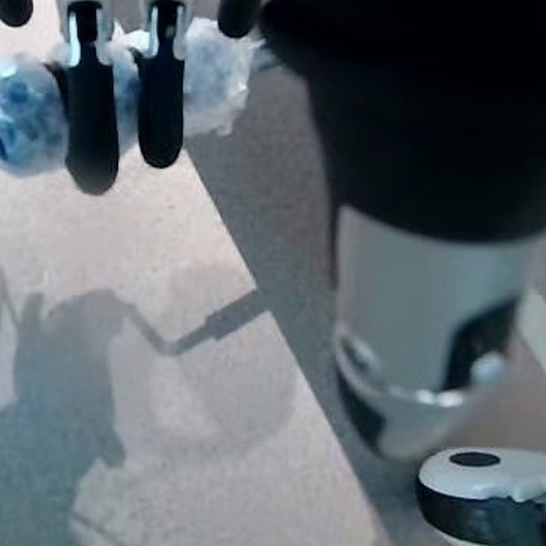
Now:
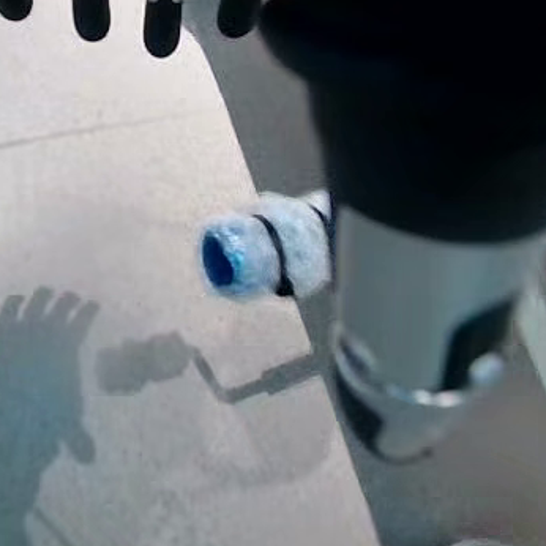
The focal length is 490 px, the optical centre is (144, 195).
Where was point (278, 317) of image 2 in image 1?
[215, 258]
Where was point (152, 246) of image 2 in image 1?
[65, 206]
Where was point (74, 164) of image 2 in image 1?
out of view
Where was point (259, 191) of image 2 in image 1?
hidden
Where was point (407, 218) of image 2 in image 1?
on the gripper
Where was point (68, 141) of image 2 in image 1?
out of view
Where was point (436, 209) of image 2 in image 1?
on the gripper
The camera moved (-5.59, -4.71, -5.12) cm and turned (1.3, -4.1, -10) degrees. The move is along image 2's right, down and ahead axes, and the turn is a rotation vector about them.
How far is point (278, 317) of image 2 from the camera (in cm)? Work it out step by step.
In image 1: (215, 258)
Lens distortion: small
Corrected for the turn = (215, 258) rotated by (-1.3, 4.1, 10) degrees = (238, 285)
Parallax in x = 238 − 278 = -40 px
Pixels from centre = 238 − 144 = 94 px
Depth = (focal length × move right − pixels from centre × move ahead) ÷ parallax = (490 × (-5.59) − 94 × (-5.12)) ÷ (-40) = (-2739.1 − (-481.28)) ÷ (-40) = -2257.82 ÷ (-40) = 56.4 cm
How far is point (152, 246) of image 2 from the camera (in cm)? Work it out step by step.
In image 1: (65, 206)
Lens distortion: small
Corrected for the turn = (65, 206) rotated by (-1.3, 4.1, 10) degrees = (99, 206)
Parallax in x = 99 − 152 = -53 px
Pixels from centre = 99 − 144 = -45 px
Depth = (focal length × move right − pixels from centre × move ahead) ÷ parallax = (490 × (-5.59) − (-45) × (-5.12)) ÷ (-53) = (-2739.1 − 230.4) ÷ (-53) = -2969.5 ÷ (-53) = 56.0 cm
